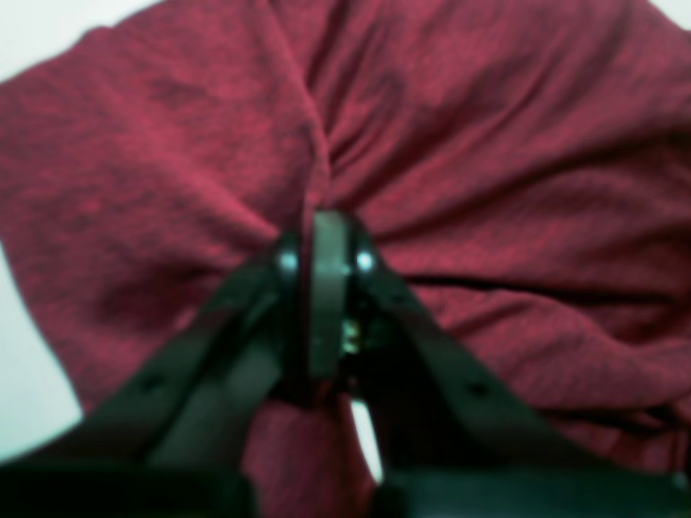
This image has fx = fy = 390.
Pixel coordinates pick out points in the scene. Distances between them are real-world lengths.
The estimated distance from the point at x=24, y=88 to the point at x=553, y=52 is 0.199 m.
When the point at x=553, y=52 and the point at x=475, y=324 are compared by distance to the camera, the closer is the point at x=475, y=324.
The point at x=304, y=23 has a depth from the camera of 0.146 m.
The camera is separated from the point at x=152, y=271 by 0.117 m.
